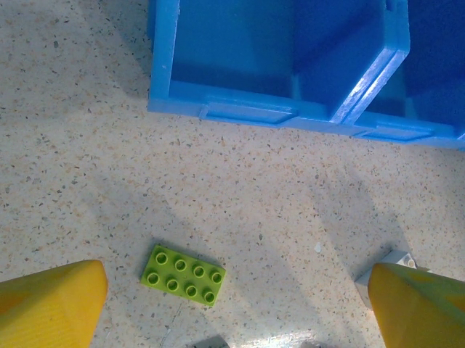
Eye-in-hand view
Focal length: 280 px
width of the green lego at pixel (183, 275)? approximately 3 cm
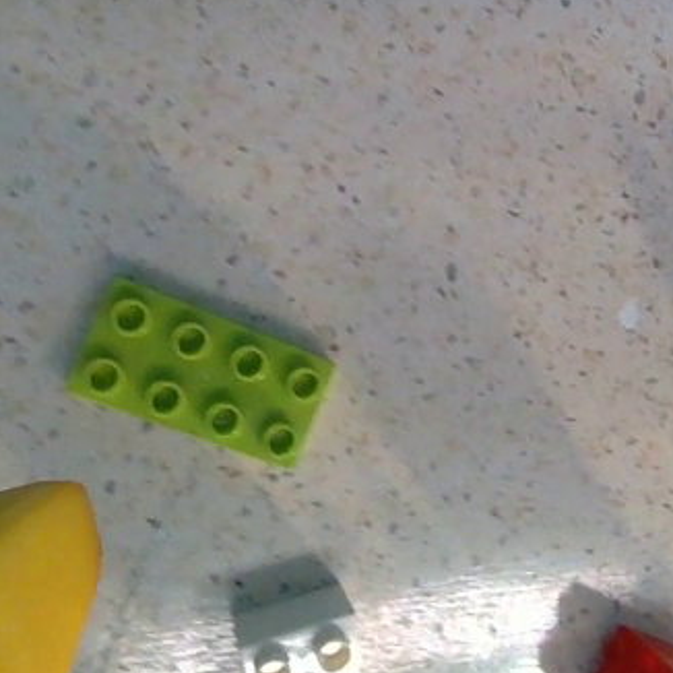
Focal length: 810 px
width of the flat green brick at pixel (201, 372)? approximately 3 cm
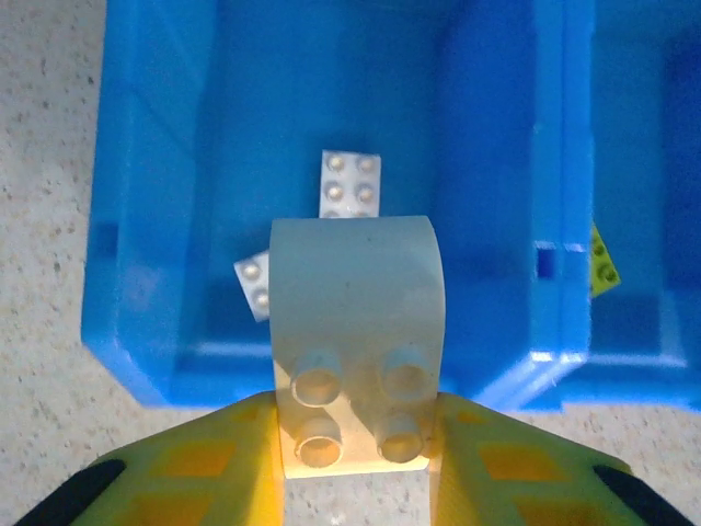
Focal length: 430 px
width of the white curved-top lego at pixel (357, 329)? approximately 3 cm
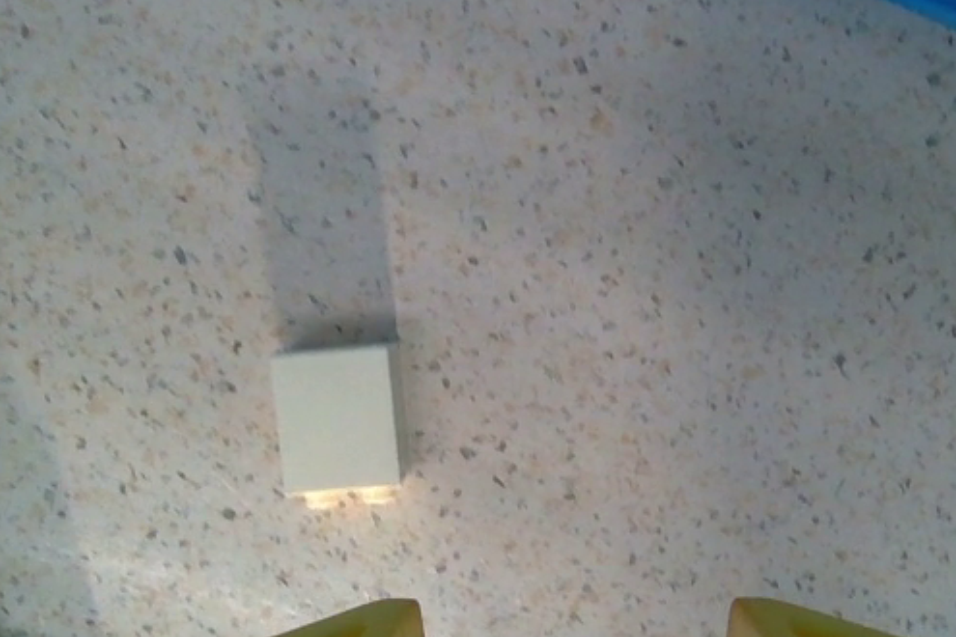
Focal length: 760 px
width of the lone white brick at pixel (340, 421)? approximately 3 cm
